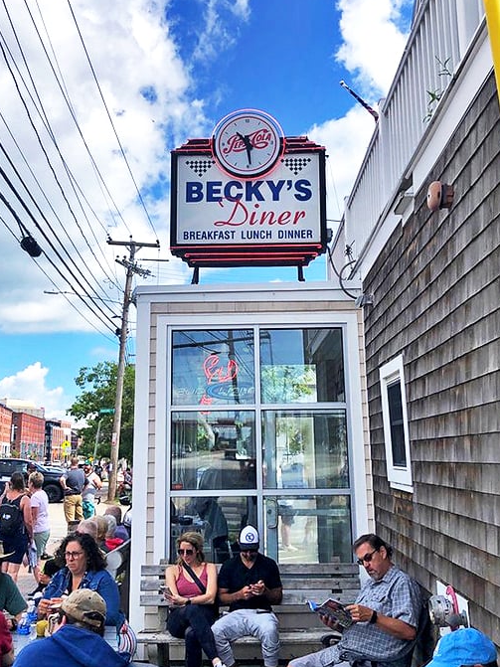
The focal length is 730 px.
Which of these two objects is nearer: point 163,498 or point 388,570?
point 388,570

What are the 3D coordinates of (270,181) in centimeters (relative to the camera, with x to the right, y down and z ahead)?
(21, -154, 734)

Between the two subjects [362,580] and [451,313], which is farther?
[362,580]

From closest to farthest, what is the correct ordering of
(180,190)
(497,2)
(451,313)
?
(497,2) < (451,313) < (180,190)

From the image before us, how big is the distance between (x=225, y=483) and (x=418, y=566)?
2.27 meters

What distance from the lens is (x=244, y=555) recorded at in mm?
5490

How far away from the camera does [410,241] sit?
4.66 meters

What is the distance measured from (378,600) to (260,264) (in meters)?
3.95

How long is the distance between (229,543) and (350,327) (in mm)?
2188

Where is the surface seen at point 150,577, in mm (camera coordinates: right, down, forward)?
(-831, 2031, 6131)

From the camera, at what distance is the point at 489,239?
3.12 metres

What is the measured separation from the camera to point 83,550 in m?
4.71

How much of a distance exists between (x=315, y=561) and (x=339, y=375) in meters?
1.63

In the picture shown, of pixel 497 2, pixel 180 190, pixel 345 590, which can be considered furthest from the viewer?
pixel 180 190

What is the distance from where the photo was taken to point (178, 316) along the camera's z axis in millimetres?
6632

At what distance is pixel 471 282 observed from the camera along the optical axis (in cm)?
338

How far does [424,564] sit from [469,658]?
2.01 metres

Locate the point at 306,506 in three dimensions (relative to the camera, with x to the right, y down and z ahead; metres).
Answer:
(0.50, 1.52, 6.46)

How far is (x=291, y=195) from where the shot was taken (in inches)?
289

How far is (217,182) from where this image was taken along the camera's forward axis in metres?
7.33

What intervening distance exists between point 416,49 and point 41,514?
7.48 metres

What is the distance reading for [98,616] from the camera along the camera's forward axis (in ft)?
9.16
